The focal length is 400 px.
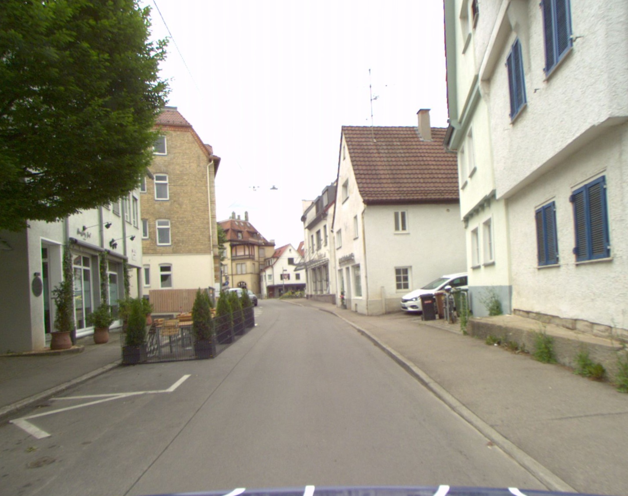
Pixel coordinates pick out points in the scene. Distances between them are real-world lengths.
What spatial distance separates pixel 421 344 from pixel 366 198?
967 cm

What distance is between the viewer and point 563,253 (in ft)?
21.2

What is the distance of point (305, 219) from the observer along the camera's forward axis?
41969mm

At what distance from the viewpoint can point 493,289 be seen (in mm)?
10381

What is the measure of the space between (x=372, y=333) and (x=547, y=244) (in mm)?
6141

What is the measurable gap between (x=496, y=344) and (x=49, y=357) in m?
9.97

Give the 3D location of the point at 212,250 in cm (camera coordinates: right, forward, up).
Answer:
(-784, 3064, -32)

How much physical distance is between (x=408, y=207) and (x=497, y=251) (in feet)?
27.0

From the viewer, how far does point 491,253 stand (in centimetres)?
1127

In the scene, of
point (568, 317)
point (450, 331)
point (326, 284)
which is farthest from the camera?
point (326, 284)

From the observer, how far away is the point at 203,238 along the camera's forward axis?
100 ft

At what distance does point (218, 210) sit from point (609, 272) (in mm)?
28668

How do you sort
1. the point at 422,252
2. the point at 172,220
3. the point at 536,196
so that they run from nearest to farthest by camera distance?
the point at 536,196 → the point at 422,252 → the point at 172,220

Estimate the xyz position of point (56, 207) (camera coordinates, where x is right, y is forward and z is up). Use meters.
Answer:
(-4.93, 7.68, 0.75)

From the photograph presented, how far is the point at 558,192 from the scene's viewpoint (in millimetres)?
6598

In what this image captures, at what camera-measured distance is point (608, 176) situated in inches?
201

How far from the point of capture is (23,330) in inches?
361

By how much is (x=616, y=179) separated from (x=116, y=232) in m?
16.5

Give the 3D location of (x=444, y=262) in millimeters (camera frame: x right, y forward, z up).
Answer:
(5845, 17913, -710)

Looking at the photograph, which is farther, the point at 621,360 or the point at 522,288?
the point at 522,288

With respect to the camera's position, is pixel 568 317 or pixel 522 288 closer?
pixel 568 317

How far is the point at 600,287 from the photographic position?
531 cm

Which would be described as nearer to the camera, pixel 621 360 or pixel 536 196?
pixel 621 360
